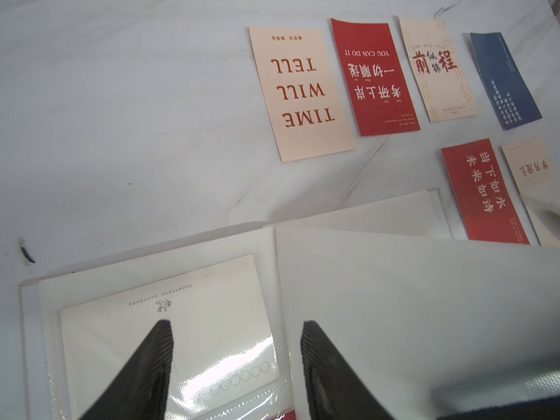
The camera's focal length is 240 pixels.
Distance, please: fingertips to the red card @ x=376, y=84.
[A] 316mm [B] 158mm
A
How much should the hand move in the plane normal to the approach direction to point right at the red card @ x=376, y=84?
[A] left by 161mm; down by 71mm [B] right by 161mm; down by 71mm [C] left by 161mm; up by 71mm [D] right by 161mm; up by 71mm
D
